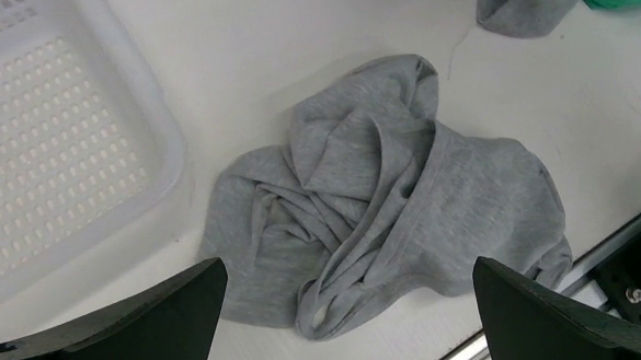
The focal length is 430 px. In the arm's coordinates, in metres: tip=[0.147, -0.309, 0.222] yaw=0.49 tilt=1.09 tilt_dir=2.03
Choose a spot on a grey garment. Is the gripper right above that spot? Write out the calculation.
Grey garment: pixel (380, 205)
Where the gripper would land: (338, 287)
Offset right in the picture ≈ 0.032 m
Offset up in the picture ≈ 0.059 m
Picture right, in the arm's axes = (cos(yaw), sin(yaw)) = (cos(0.49), sin(0.49)) = (0.882, 0.471)
Picture up, in the arm's axes = (-sin(yaw), cos(yaw)) = (-0.471, 0.882)
Move = offset right · picture right + offset up · picture up = 0.032 · (0.882, 0.471) + 0.059 · (-0.471, 0.882) = (0.000, 0.067) m
Target = tip + move = (0.147, -0.309) + (0.000, 0.067) = (0.147, -0.242) m
Length of the move = √(0.000² + 0.067²) = 0.067 m
Lined up (within 0.02 m)? 0.067 ≥ 0.02, so no
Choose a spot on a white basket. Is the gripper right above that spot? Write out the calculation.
White basket: pixel (93, 150)
Where the gripper would land: (338, 287)
Offset right in the picture ≈ -0.206 m
Offset up in the picture ≈ 0.115 m
Picture right, in the arm's axes = (cos(yaw), sin(yaw)) = (cos(0.49), sin(0.49)) = (0.882, 0.471)
Picture up, in the arm's axes = (-sin(yaw), cos(yaw)) = (-0.471, 0.882)
Move = offset right · picture right + offset up · picture up = -0.206 · (0.882, 0.471) + 0.115 · (-0.471, 0.882) = (-0.236, 0.004) m
Target = tip + move = (0.147, -0.309) + (-0.236, 0.004) = (-0.089, -0.305) m
Length of the move = √((-0.236)² + 0.004²) = 0.236 m
Lined up (within 0.02 m)? 0.236 ≥ 0.02, so no
